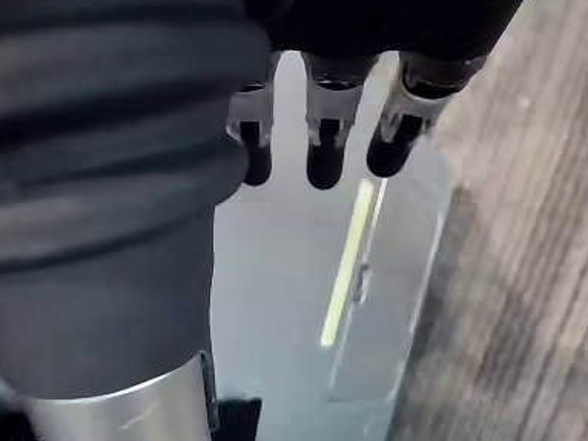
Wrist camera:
Which one is more in the foreground, the point at (11,289) or the point at (326,400)? -> The point at (11,289), I think.
I'm wondering how far the point at (399,155) is from the point at (72,211). -> Looks like 12.7 cm.
what depth is the point at (458,309) at -> Roughly 34.1 cm.
how far apart the point at (326,400) and the point at (295,386) -> 3.6 cm
Say the depth of the point at (295,386). -> Roughly 23.6 cm.
